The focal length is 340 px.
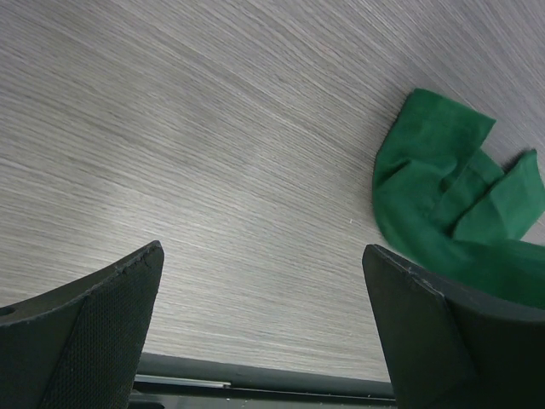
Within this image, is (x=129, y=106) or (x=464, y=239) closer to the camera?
(x=129, y=106)

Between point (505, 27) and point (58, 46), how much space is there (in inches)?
14.78

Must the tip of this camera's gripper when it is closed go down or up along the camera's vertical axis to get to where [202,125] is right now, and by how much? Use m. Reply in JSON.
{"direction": "up", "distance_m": 0.075}

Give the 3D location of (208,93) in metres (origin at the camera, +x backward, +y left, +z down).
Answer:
(-0.228, 0.045, -0.077)

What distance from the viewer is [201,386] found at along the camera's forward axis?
1.057 feet

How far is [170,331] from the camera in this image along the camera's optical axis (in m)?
0.280

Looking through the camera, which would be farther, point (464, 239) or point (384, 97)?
point (464, 239)

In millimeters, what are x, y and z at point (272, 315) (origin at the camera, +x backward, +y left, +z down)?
(-320, 0, 105)

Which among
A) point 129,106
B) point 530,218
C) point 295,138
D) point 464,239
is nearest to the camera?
point 129,106

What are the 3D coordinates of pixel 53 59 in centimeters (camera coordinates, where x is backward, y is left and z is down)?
(-18.8, 12.5, -8.4)

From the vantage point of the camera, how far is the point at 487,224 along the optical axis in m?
0.387

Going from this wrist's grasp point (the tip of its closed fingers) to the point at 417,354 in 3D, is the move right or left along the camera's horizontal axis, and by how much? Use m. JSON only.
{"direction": "right", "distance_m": 0.046}

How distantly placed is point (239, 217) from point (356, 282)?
0.517 ft

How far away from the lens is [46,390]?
0.070m

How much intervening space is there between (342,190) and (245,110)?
0.382 ft

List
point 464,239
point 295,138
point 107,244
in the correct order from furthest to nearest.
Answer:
point 464,239, point 295,138, point 107,244

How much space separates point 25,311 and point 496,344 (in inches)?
3.91

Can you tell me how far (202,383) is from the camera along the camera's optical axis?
323 millimetres

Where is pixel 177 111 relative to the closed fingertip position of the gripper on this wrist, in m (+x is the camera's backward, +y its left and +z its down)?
(-0.075, 0.061, -0.082)

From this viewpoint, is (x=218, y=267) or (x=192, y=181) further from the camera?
(x=218, y=267)

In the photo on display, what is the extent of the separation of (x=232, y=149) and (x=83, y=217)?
0.370 feet

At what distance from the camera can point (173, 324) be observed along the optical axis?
27.9 cm

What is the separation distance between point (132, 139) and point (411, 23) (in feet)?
0.785

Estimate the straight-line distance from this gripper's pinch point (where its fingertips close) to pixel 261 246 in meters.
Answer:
0.140

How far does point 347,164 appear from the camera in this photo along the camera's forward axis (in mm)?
296

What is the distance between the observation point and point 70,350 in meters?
0.077

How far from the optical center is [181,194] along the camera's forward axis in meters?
0.245
